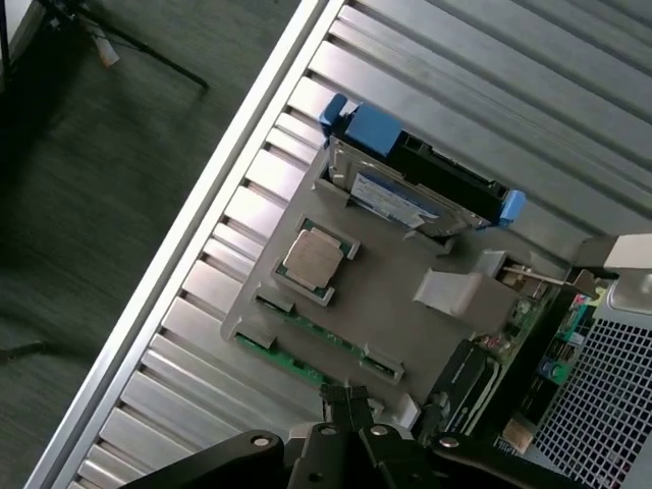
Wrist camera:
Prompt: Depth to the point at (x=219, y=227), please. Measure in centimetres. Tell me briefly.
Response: The depth is 37.7 cm.

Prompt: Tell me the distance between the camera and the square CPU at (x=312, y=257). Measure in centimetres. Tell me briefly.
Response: 35.2 cm or so.

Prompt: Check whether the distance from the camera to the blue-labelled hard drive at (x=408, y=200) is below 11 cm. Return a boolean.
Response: False

